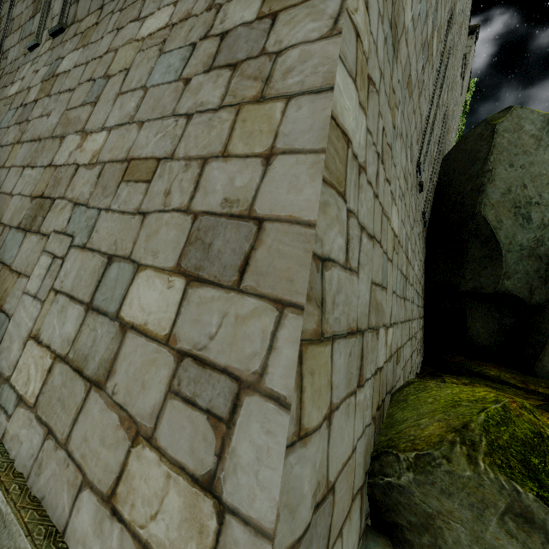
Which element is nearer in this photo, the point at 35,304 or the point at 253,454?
the point at 253,454

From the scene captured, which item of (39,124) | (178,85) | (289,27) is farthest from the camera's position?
(39,124)

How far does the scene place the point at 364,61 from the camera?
1747 millimetres

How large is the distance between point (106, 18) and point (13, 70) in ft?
11.2

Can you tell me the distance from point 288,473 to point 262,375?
13.5 inches

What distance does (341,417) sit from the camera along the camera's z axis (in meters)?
1.48

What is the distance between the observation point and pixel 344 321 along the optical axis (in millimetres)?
1462

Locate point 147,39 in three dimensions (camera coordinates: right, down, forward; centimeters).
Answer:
(-120, -222, 260)

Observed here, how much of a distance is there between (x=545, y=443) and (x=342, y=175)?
2.25 metres

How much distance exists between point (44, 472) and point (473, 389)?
3201 mm

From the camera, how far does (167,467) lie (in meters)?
1.15

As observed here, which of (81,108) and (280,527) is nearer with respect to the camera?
(280,527)

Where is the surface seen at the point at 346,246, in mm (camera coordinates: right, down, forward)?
(391, -152, 1498)

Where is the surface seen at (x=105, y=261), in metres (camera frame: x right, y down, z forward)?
(-1.12, -0.09, 1.83)

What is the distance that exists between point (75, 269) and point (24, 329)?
2.10 feet

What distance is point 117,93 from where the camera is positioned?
2.57 meters

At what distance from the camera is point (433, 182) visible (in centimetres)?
968

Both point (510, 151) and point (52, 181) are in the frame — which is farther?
point (510, 151)

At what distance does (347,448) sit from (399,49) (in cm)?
415

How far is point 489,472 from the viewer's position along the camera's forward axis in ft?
5.35

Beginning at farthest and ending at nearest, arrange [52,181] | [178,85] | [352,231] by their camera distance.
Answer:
[52,181] → [178,85] → [352,231]

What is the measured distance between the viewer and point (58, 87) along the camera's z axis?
3.48 metres

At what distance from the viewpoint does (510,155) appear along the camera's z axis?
8633 mm
